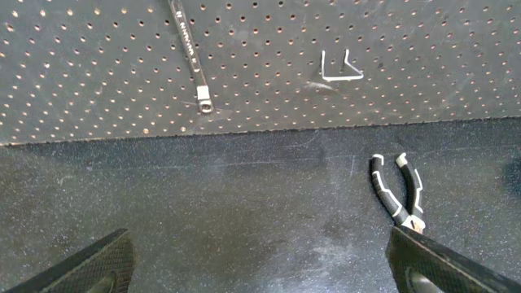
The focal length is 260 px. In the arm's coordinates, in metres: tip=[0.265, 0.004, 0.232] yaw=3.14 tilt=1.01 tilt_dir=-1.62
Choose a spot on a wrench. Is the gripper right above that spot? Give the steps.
Wrench: pixel (188, 50)
Spot straight below the gripper: (250, 285)
Offset right in the image: about -0.080 m
Offset up in the image: about 0.219 m
Image right, in the arm's axes = (cos(yaw), sin(yaw)) = (cos(3.14), sin(3.14)) = (-1.000, 0.002)
Image up, in the arm's axes = (-sin(yaw), cos(yaw)) = (-0.002, -1.000)
Move = offset right * image right + offset up * image up = -0.080 * (-1.000, 0.002) + 0.219 * (-0.002, -1.000) = (0.080, -0.219) m
Goal = tip + move = (0.265, 0.004) + (0.080, -0.219) = (0.345, -0.215) m
Distance to move = sqrt(0.080^2 + (-0.219)^2) = 0.233 m
Lined up (within 0.02 m)? 0.233 >= 0.02, so no
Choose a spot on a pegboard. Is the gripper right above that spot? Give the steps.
Pegboard: pixel (98, 74)
Spot straight below the gripper: (250, 285)
Offset right in the image: about -0.187 m
Offset up in the image: about 0.203 m
Image right, in the arm's axes = (cos(yaw), sin(yaw)) = (cos(3.14), sin(3.14)) = (-1.000, 0.002)
Image up, in the arm's axes = (-sin(yaw), cos(yaw)) = (-0.002, -1.000)
Move = offset right * image right + offset up * image up = -0.187 * (-1.000, 0.002) + 0.203 * (-0.002, -1.000) = (0.187, -0.203) m
Goal = tip + move = (0.265, 0.004) + (0.187, -0.203) = (0.452, -0.199) m
Distance to move = sqrt(0.187^2 + (-0.203)^2) = 0.276 m
Lined up (within 0.02 m)? 0.276 >= 0.02, so no
